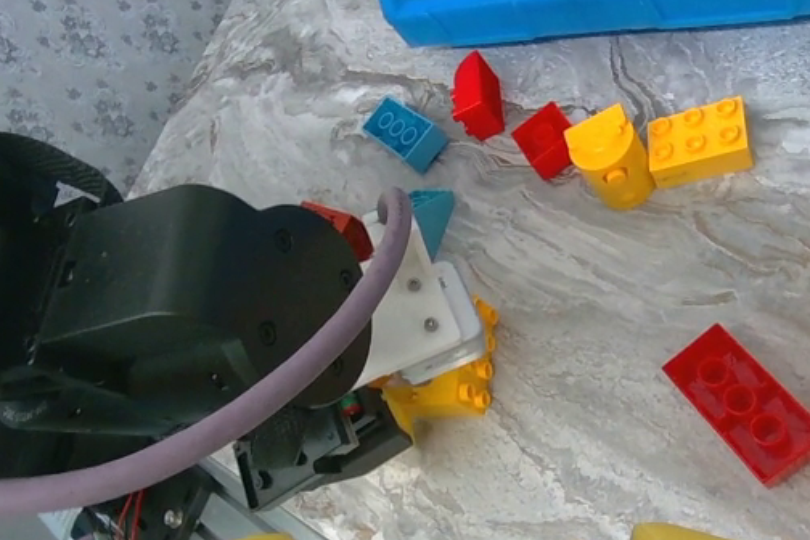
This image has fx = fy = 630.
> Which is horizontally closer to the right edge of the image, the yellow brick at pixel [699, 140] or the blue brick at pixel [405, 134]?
the yellow brick
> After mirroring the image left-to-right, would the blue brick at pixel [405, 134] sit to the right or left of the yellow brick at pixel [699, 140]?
right
